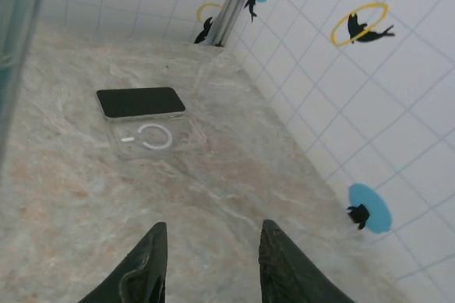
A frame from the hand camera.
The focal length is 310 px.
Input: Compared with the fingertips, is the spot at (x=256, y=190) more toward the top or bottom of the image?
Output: Top.
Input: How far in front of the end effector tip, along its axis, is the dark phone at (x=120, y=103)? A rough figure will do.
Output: ~39 centimetres.
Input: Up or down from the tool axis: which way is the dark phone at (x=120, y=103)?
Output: Down.
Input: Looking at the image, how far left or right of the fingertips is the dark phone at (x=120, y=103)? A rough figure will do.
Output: Left by 15 centimetres.
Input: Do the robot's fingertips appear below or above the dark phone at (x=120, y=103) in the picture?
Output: Below.
